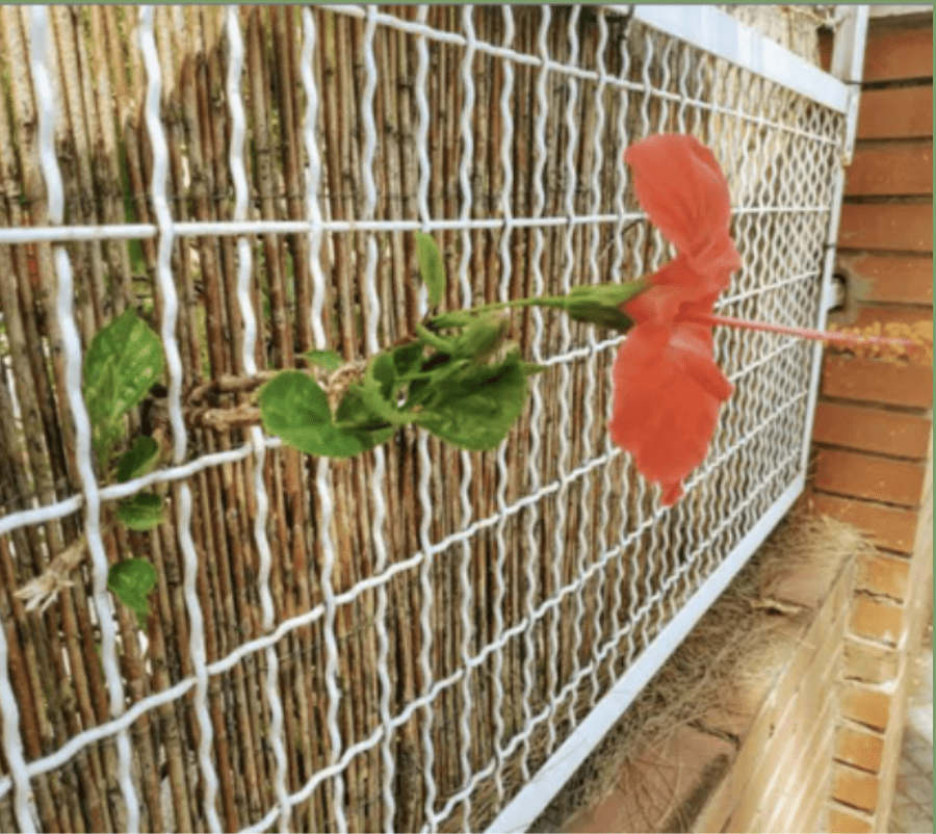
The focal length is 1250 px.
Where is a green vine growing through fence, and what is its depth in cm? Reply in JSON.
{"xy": [334, 415], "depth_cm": 47.3}
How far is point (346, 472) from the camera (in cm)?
58.2
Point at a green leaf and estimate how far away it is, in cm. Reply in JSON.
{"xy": [118, 375], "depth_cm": 44.4}
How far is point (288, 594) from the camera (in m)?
0.56
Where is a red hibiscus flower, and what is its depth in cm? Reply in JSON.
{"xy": [686, 318], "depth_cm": 42.2}
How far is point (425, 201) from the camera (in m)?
0.58
